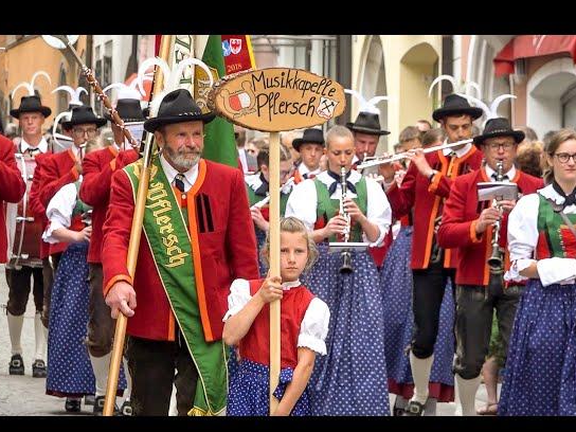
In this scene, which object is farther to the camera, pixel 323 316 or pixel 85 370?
pixel 85 370

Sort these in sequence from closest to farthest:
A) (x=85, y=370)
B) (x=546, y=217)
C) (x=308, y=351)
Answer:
(x=308, y=351) < (x=546, y=217) < (x=85, y=370)

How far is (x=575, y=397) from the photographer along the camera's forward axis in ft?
46.2

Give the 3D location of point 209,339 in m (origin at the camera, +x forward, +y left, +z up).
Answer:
(11.65, 0.32, -0.50)

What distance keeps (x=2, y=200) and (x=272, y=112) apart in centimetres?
421

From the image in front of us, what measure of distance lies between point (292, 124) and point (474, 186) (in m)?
5.39

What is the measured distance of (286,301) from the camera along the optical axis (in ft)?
37.3

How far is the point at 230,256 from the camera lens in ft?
39.0

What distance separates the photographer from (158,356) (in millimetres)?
11836

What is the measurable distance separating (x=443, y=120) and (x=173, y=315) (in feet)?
22.0

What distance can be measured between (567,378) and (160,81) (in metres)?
2.85

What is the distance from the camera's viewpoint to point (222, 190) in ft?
38.6

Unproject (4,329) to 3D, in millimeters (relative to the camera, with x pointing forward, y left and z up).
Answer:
(26626, 2640, -1061)

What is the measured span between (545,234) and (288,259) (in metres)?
3.09

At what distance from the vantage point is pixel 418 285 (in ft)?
57.8

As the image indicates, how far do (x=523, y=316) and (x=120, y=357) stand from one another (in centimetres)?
412

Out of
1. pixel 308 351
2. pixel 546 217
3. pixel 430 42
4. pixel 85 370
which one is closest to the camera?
pixel 308 351

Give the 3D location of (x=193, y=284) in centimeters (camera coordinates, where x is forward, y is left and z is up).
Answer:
(1161, 38, -28)

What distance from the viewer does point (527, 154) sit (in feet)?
60.0

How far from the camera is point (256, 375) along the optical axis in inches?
439

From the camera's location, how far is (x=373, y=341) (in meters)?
16.2

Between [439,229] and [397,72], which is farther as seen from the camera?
[397,72]
